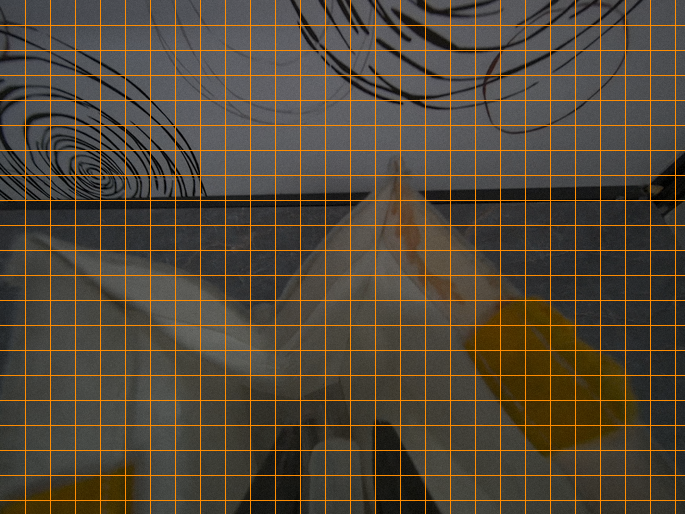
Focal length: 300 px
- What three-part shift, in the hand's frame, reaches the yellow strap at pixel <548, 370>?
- Right by 62 mm; up by 23 mm; forward by 4 mm
